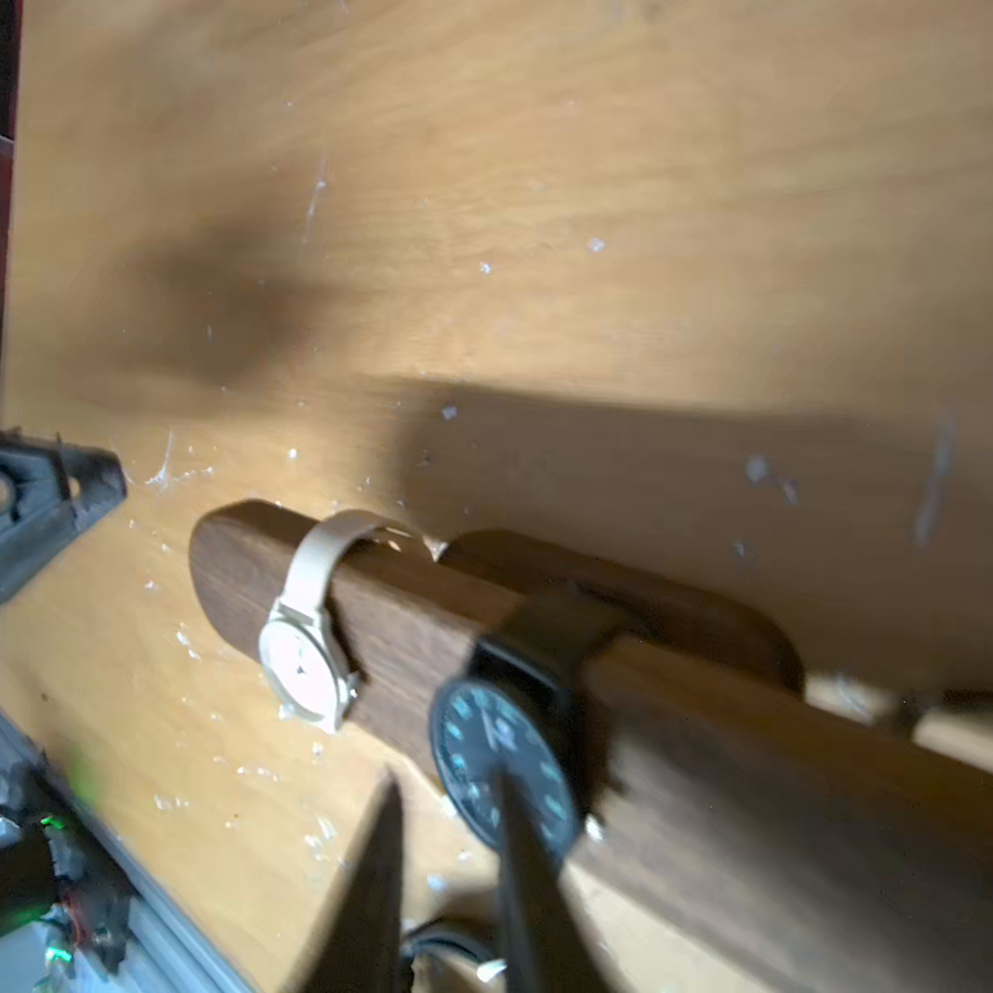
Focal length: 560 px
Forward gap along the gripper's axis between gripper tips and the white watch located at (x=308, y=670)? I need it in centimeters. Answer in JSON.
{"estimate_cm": 5.6}

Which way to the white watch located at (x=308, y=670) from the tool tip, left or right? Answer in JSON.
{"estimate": "left"}

